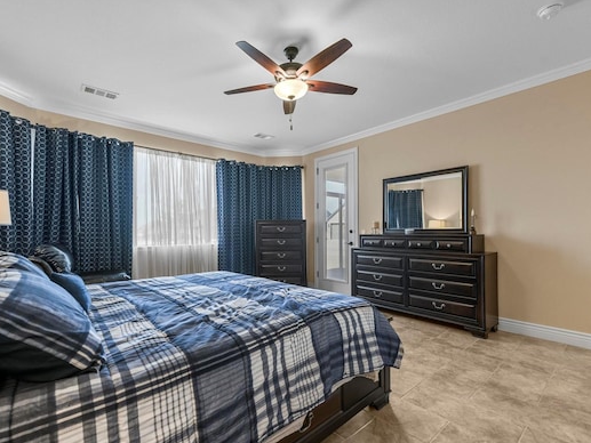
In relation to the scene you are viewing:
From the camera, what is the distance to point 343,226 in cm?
497

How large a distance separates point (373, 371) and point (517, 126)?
3086mm

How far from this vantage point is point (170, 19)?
6.78ft

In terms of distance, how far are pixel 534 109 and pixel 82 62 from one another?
172 inches

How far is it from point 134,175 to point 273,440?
3.72m

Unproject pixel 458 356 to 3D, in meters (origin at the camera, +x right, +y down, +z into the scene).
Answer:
(1.43, 1.20, 2.65)

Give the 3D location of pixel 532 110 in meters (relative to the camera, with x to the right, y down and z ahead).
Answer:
(2.40, -1.13, 3.21)

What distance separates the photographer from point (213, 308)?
159 centimetres

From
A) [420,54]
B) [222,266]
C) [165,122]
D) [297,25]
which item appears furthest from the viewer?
[222,266]

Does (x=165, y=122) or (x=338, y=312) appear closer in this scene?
(x=338, y=312)

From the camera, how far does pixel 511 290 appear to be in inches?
130

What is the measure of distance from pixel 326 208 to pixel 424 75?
2597 millimetres

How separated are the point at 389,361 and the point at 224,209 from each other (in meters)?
3.57

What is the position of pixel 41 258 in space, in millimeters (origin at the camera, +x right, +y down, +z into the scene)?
(-2070, 303, 2204)

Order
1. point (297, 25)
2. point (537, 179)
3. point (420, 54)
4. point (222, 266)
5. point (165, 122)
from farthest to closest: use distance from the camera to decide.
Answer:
1. point (222, 266)
2. point (165, 122)
3. point (537, 179)
4. point (420, 54)
5. point (297, 25)

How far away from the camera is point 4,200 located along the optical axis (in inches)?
82.6

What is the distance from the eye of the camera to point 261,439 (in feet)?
3.72

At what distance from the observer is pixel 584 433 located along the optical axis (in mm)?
1710

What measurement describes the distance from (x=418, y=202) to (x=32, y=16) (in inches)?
164

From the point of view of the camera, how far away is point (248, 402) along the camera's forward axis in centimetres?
111

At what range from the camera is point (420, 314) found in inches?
138

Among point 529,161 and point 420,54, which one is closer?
point 420,54
